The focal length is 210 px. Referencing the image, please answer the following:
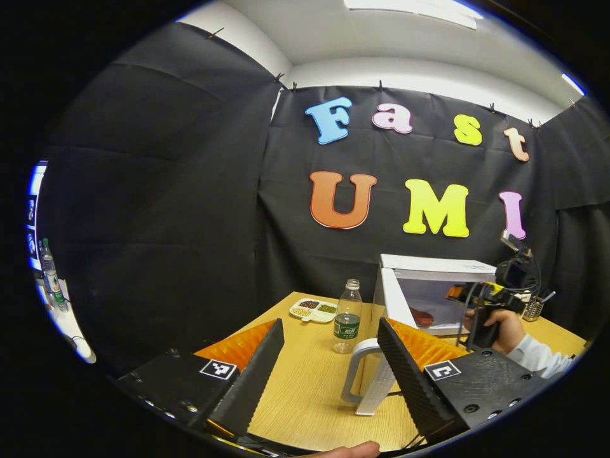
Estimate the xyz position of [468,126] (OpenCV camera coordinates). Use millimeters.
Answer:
(922, -703, 752)

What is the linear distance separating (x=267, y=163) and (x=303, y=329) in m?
0.874

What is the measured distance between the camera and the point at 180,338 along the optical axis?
0.621 metres

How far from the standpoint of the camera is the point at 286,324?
1.820 ft

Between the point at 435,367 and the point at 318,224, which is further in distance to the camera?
the point at 318,224

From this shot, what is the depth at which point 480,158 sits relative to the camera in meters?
0.732

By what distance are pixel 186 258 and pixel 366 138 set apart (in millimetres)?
1051

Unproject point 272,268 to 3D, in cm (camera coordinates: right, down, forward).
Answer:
(-16.6, 21.9, 98.7)

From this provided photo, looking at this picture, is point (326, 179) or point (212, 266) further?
point (326, 179)

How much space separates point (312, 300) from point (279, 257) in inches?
13.38

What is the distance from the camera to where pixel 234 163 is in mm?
829

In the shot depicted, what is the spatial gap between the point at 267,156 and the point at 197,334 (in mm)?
1027

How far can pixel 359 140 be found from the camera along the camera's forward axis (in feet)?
3.085

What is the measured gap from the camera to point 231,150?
0.807 metres

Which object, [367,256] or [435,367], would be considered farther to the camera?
[367,256]

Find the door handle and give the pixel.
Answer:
[357, 375]

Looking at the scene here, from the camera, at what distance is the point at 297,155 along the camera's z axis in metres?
0.988

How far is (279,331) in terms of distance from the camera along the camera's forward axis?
0.136 metres
